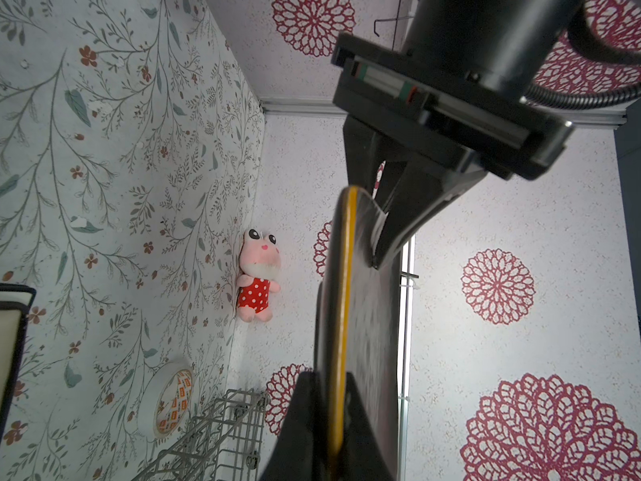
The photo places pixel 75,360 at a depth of 291 millimetres.
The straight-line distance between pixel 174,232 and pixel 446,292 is 609 millimetres.
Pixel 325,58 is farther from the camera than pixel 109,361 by 298 millimetres.
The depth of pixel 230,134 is 567 millimetres.
